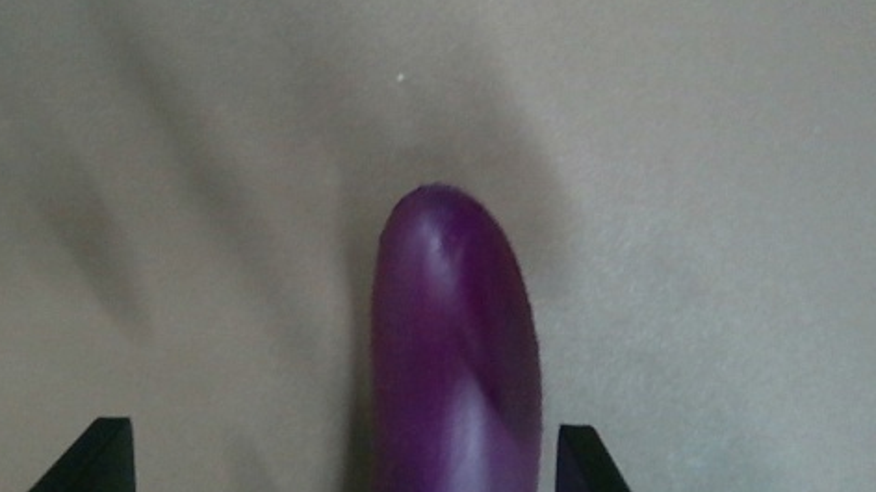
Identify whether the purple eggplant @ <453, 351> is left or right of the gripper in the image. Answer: I'm going with right.
